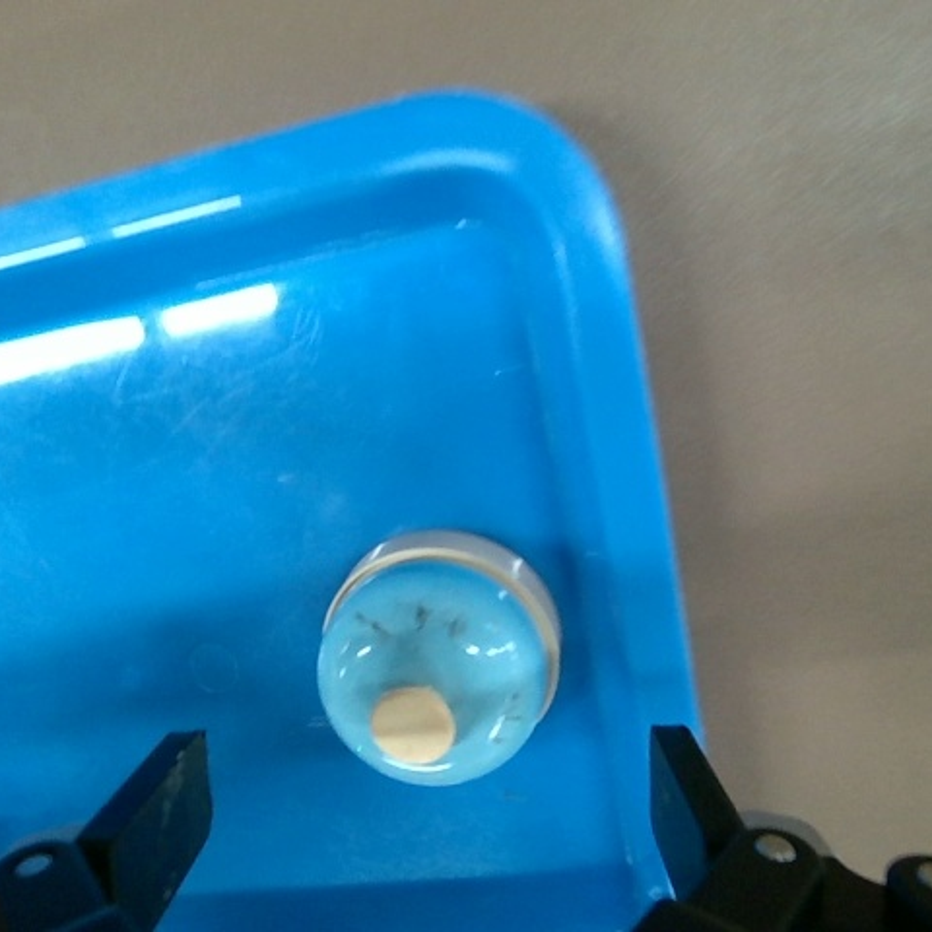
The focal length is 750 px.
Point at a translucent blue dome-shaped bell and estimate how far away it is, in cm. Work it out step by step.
Position in the image: (441, 630)
Endpoints: (432, 785), (445, 533)
Size in the image = √((445 − 432)² + (785 − 533)²) = 252 px
Real size ≈ 6.1 cm
Distance from the camera = focal length × real size ÷ size in the image = 750 × 6.1 ÷ 252 = 18.2 cm
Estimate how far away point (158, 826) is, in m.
0.125
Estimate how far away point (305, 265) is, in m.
0.188
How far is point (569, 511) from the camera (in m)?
0.195
